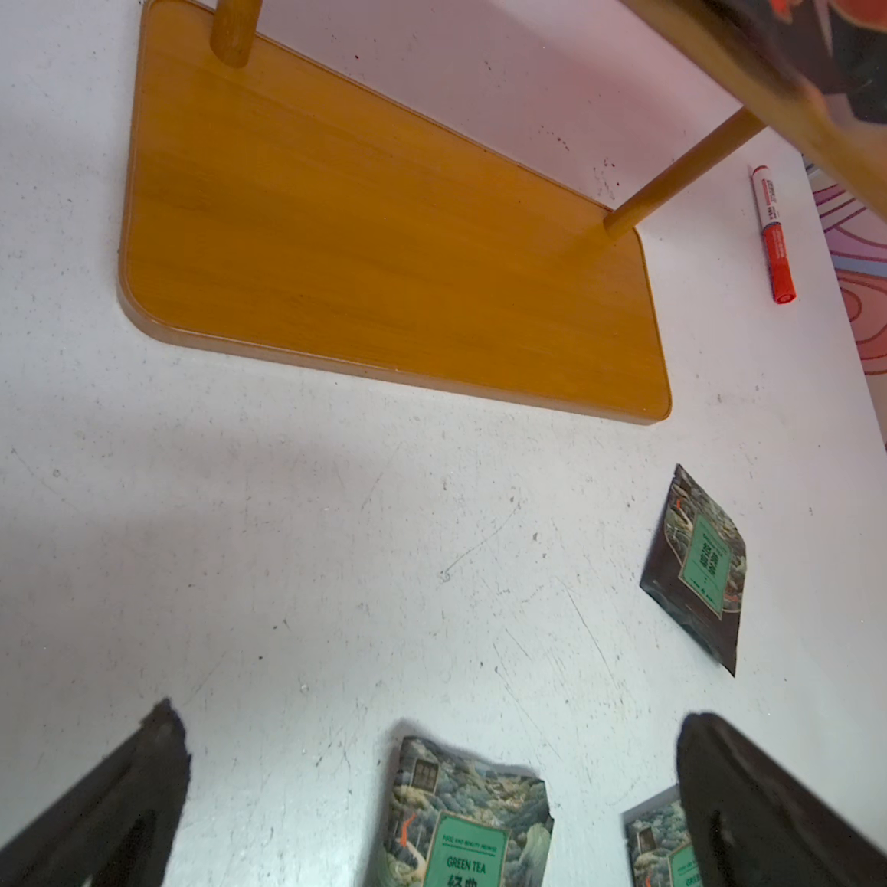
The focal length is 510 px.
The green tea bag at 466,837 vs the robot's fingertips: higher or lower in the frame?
lower
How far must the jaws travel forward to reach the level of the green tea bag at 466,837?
4.3 centimetres
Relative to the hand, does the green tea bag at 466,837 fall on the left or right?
right
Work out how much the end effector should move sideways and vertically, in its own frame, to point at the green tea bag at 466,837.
1.2 centimetres right, 10.9 centimetres down
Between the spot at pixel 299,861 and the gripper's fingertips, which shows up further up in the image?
the gripper's fingertips
